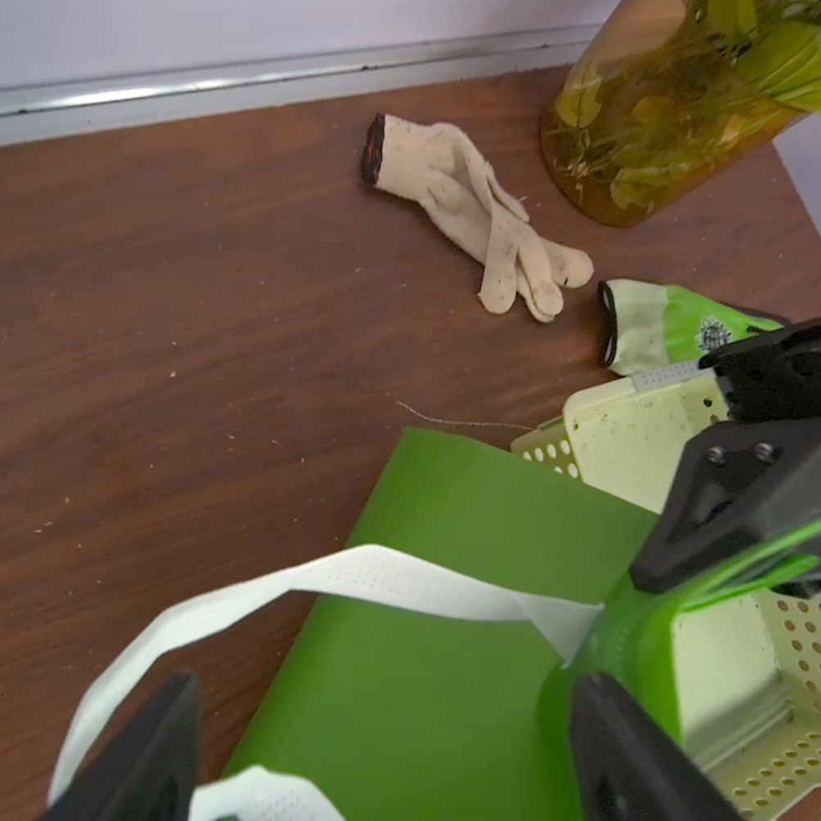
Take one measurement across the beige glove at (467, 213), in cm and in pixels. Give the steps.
True size ≈ 21.6 cm
Edge pixels: (373, 119), (562, 308)
Size in pixels = √((562 − 373)² + (308 − 119)²) = 267 px
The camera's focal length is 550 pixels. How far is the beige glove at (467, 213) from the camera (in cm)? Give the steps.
Distance = focal length × true size / size in pixels = 550 × 21.6 / 267 = 44.5 cm
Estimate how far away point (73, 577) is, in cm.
31.3
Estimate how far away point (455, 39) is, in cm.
51.4
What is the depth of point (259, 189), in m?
0.42
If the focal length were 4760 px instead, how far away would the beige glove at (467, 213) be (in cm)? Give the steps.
Distance = focal length × true size / size in pixels = 4760 × 21.6 / 267 = 385.1 cm
